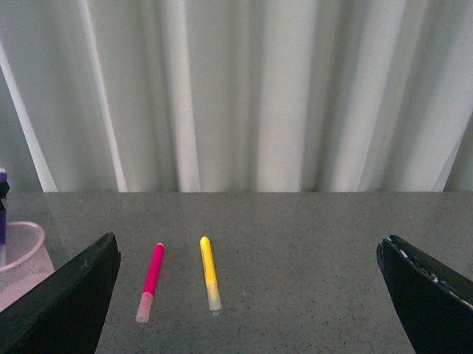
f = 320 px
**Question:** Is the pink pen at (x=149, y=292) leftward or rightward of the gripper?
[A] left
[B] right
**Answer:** A

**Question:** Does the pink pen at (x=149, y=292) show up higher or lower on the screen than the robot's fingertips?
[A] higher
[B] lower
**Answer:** B

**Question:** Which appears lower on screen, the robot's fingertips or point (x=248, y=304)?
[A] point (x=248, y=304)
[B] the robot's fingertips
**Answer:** A

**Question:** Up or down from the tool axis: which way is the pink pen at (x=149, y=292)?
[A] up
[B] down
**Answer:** B

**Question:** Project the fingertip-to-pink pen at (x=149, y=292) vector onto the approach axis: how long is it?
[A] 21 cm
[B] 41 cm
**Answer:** A

